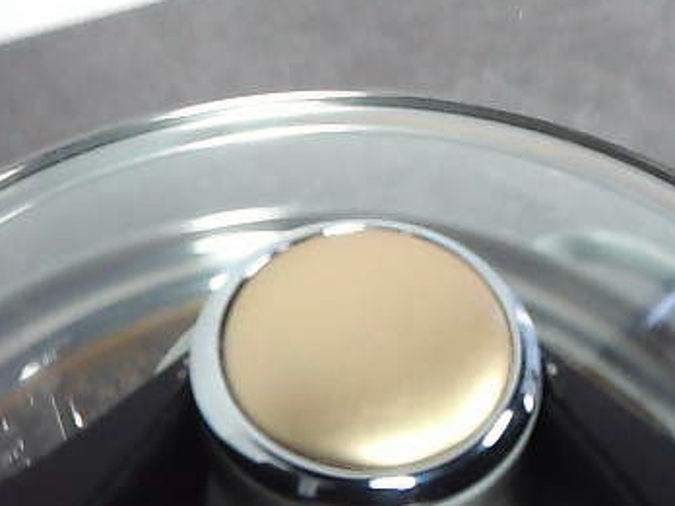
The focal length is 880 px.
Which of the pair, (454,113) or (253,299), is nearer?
(253,299)

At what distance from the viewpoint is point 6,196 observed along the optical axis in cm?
18.4

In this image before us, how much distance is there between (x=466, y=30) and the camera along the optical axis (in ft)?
1.952

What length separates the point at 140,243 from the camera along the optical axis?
0.605 ft

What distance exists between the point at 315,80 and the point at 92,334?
400mm

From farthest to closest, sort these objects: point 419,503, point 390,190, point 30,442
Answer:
point 390,190 > point 30,442 > point 419,503

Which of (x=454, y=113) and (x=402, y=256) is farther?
(x=454, y=113)

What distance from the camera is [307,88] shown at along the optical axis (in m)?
0.548

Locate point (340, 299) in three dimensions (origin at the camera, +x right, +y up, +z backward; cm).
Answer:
(0.0, -0.5, -10.5)

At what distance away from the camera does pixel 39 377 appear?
17.0 centimetres

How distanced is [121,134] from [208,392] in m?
0.110

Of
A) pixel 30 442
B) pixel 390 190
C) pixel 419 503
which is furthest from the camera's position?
pixel 390 190

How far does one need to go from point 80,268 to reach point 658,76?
46.7cm

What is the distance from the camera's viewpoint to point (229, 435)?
9.3 cm

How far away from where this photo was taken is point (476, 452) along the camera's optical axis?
0.091 metres

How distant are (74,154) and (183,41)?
0.416 m

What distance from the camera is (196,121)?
0.196 m

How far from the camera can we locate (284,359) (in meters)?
0.099

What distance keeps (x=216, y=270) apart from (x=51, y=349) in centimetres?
3.5

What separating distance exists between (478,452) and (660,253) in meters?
0.100

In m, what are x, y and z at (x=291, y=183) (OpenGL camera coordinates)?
(-0.010, 0.015, -0.192)

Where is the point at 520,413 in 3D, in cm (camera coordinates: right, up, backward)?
(2.0, -1.7, -9.6)

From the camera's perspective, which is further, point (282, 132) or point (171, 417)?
point (282, 132)
